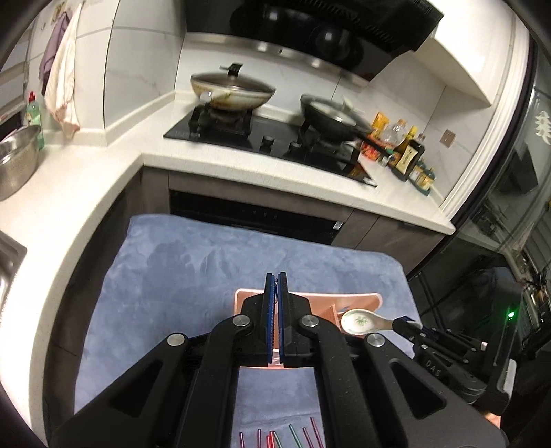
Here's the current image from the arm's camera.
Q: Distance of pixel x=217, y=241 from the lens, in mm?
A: It's roughly 414 millimetres from the lens.
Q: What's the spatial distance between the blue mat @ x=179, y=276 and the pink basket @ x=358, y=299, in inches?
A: Approximately 11.4 inches.
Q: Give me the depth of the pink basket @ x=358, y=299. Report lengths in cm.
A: Looks like 24.6 centimetres.
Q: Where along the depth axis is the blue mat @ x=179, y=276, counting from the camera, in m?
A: About 0.337 metres.
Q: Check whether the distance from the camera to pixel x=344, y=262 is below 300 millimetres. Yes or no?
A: No.
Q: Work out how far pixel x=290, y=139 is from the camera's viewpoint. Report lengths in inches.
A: About 31.1 inches.
